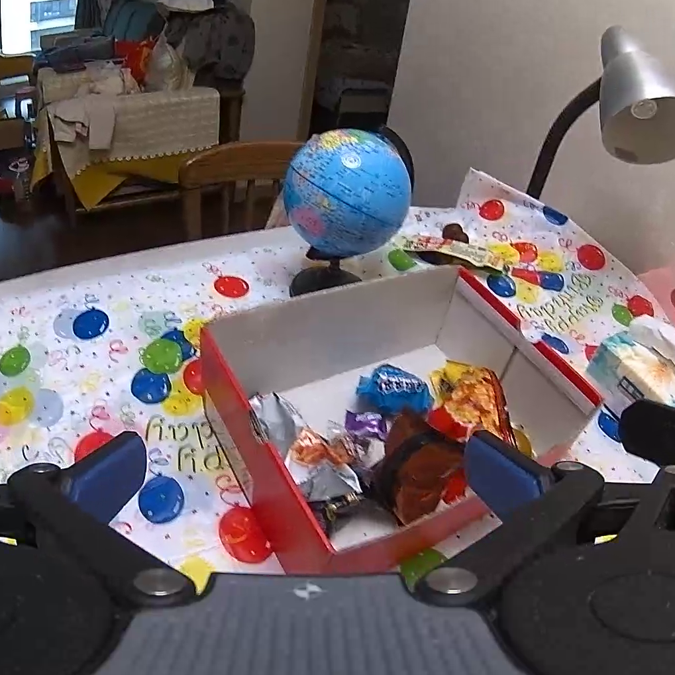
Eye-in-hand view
Viewing this photo the right way up, on which side of the lamp does the globe appear: right or left?
Answer:
left
Suppose the lamp is rotated so it points at the globe. Does it then point right or left in the camera's view?
Answer:
left
